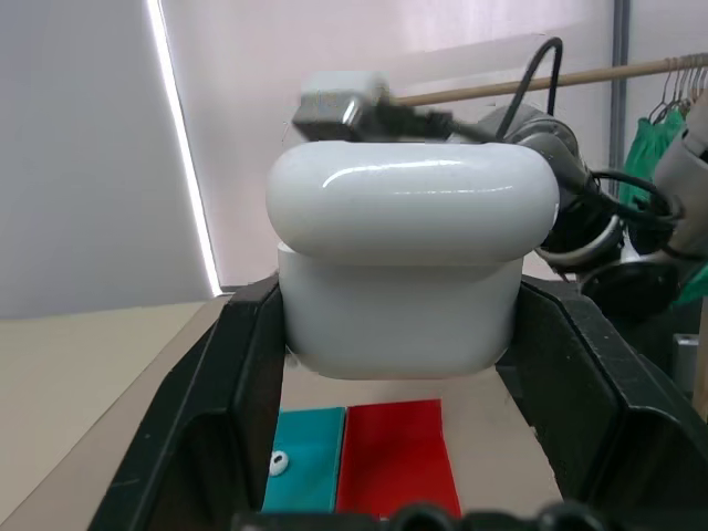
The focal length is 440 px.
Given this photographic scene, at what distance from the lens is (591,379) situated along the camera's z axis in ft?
0.21

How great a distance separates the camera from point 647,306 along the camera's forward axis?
0.34 metres

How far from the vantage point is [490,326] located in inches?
3.51

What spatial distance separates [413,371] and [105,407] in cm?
44.4

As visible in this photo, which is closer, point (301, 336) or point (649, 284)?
point (301, 336)

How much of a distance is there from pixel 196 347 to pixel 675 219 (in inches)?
13.62

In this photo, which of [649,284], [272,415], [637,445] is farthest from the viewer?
[649,284]

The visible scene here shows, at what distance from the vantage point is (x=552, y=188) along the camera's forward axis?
0.250 ft

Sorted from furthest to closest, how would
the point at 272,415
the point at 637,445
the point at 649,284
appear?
the point at 649,284 → the point at 272,415 → the point at 637,445

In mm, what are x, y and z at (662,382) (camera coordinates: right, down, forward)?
(45, 17, 63)

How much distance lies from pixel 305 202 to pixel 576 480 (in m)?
0.06

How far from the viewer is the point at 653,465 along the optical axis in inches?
2.39

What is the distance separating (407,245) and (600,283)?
32.7 cm

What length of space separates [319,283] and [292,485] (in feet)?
0.91

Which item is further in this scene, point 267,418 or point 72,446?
point 72,446

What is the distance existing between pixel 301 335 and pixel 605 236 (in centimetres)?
31.0

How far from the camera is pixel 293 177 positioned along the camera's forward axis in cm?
7.5

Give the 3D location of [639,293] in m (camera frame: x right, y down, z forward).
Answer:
(0.226, 0.021, 0.340)

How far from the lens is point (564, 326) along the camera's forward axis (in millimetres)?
73

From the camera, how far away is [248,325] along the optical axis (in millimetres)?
76

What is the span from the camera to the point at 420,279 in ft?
0.28

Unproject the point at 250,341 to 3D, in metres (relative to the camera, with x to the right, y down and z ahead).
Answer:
(-0.017, 0.012, 0.072)

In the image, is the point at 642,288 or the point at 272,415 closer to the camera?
the point at 272,415
